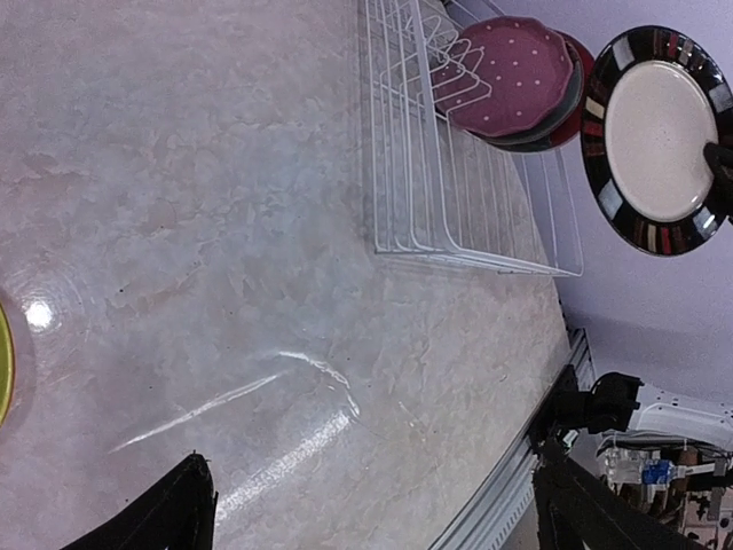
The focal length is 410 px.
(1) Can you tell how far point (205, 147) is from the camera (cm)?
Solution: 31
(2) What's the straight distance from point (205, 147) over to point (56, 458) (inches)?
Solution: 10
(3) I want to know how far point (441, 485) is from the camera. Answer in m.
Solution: 0.42
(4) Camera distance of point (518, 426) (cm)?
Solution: 55
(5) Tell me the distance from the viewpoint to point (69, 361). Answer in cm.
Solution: 22
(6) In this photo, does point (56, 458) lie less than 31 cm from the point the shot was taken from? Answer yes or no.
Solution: Yes
